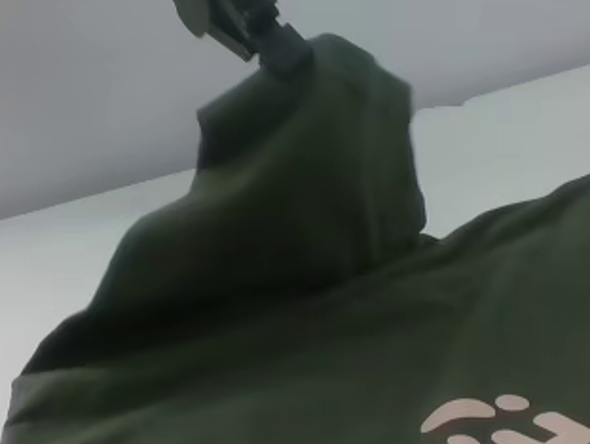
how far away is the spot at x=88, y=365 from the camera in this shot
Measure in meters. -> 0.544 m
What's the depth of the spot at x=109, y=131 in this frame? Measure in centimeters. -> 90.9 cm
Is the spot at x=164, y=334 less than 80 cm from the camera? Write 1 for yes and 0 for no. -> 1
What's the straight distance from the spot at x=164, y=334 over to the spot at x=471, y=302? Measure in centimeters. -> 15.2 cm
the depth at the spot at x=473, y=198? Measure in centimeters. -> 74.4 cm
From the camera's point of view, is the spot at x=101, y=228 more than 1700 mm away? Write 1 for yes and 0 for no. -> 0
